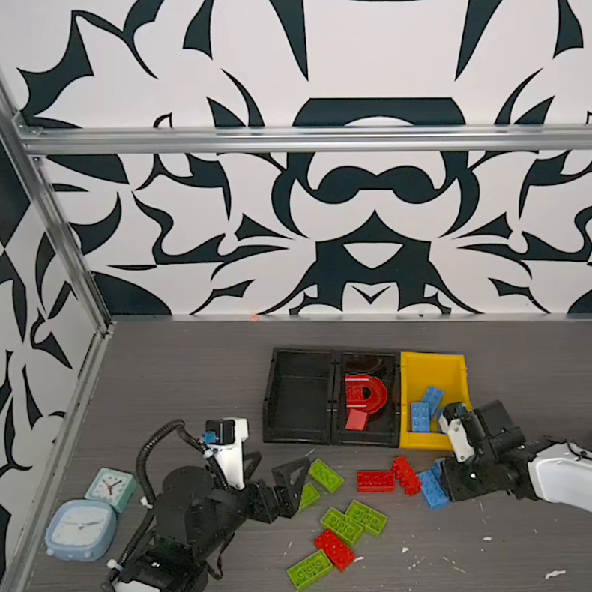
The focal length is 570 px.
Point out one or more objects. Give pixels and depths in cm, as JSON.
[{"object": "red lego", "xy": [342, 556], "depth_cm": 88.8}, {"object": "red lego flat", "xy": [369, 481], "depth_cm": 97.9}, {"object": "small green alarm clock", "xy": [117, 488], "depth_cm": 95.9}, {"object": "blue square alarm clock", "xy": [76, 530], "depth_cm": 89.8}]
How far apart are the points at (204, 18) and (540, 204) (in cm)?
65.9
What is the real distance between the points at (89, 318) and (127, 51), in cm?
58.1
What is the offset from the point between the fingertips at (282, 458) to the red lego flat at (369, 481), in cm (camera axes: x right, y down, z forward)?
13.3, 6.1, 15.0
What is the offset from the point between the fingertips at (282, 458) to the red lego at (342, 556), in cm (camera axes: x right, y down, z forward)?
8.7, 16.2, 5.8
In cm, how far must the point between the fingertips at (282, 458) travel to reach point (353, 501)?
18.0
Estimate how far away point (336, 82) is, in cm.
90.3
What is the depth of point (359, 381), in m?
1.120
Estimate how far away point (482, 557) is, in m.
0.913
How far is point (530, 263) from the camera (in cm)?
119.6
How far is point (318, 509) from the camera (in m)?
0.945
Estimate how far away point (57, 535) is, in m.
0.890
